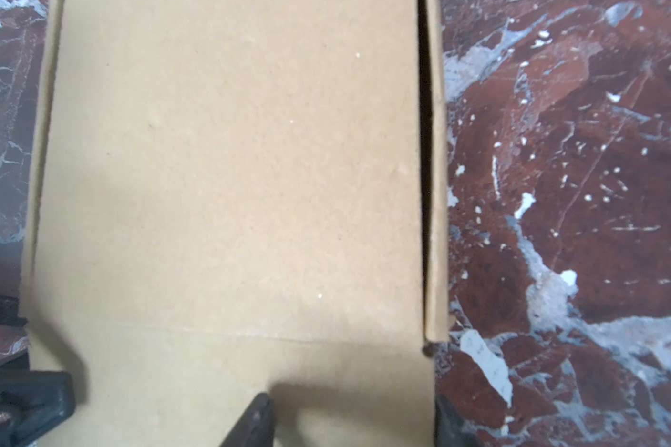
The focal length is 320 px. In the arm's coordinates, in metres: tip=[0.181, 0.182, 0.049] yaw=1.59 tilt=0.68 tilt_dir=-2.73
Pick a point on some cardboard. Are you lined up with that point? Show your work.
Cardboard: at (222, 265)
Going straight down, the gripper lands at: (342, 409)
Offset right in the picture ≈ -0.034 m
Offset up in the picture ≈ 0.040 m
Picture right, in the arm's axes = (cos(yaw), sin(yaw)) = (cos(1.59), sin(1.59)) = (-0.019, 1.000)
Picture up, in the arm's axes = (-sin(yaw), cos(yaw)) = (-1.000, -0.019)
Move = offset right · picture right + offset up · picture up = -0.034 · (-0.019, 1.000) + 0.040 · (-1.000, -0.019) = (-0.039, -0.035) m
New position = tip + move = (0.181, 0.182) + (-0.039, -0.035) = (0.142, 0.147) m
Length of the move = √((-0.039)² + (-0.035)²) = 0.052 m
Lined up (within 0.02 m)? 0.052 ≥ 0.02, so no
